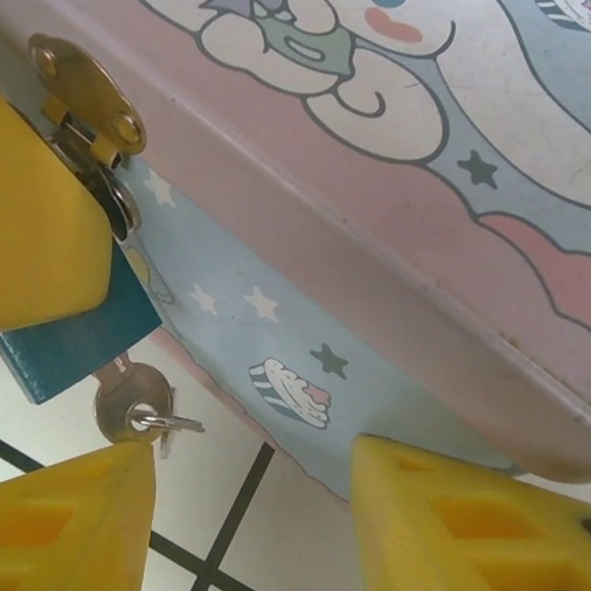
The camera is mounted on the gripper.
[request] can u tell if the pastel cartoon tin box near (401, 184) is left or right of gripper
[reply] right
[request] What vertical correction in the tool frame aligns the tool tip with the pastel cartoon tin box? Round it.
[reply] up by 5 centimetres
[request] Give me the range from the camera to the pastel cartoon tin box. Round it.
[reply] approximately 7 centimetres
